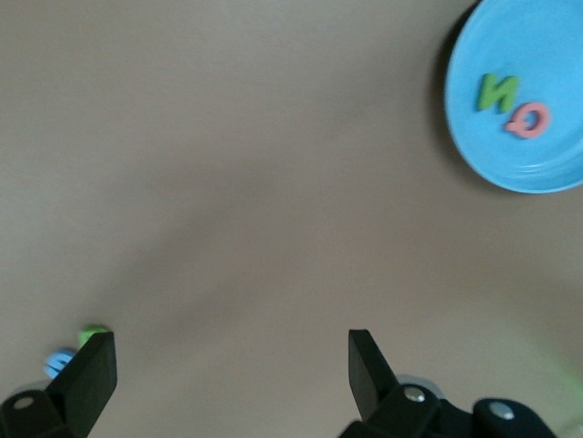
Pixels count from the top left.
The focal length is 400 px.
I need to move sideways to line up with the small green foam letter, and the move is 22.3 centimeters right.
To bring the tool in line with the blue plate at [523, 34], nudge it right.
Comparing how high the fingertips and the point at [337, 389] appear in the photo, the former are higher.
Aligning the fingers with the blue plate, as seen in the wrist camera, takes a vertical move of 17.8 centimeters up.
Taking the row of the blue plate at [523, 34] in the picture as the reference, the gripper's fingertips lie below it.
